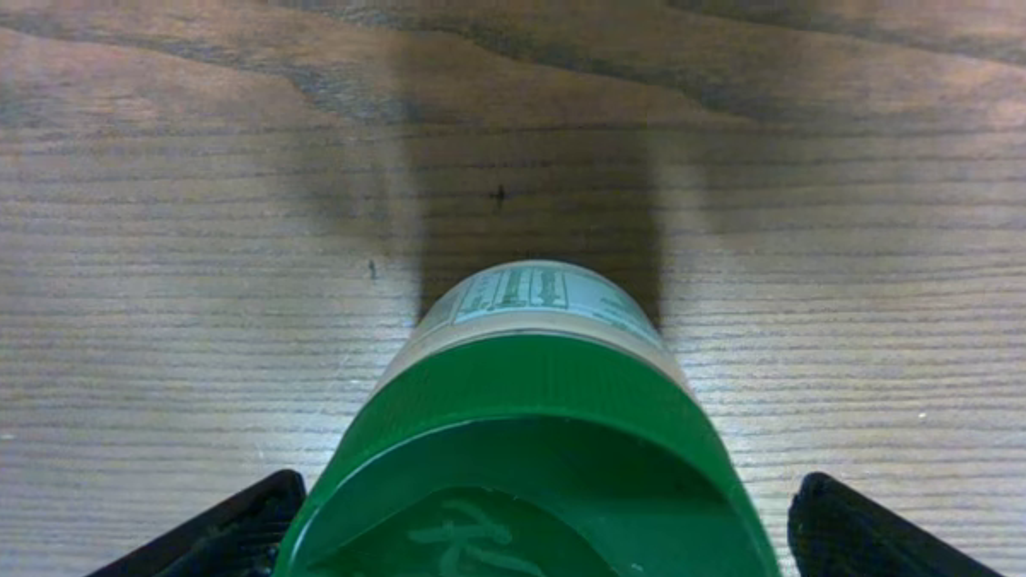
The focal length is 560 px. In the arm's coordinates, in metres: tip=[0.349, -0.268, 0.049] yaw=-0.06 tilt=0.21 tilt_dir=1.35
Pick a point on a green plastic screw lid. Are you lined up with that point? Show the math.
Green plastic screw lid: at (528, 492)
Spot straight below the gripper: (540, 503)
Gap right in the image: about -0.002 m
Gap up in the image: about 0.017 m
Image right, in the arm's axes = (cos(yaw), sin(yaw)) = (cos(-0.06), sin(-0.06)) = (0.998, -0.060)
Image up, in the arm's axes = (-sin(yaw), cos(yaw)) = (0.060, 0.998)
Move = gap right * image right + gap up * image up = -0.002 * (0.998, -0.060) + 0.017 * (0.060, 0.998) = (-0.001, 0.017) m
Goal = tip + move = (0.349, -0.268) + (-0.001, 0.017) = (0.348, -0.251) m
Length of the move = sqrt((-0.001)^2 + 0.017^2) = 0.017 m
Lined up (within 0.02 m)? 0.017 < 0.02, so yes
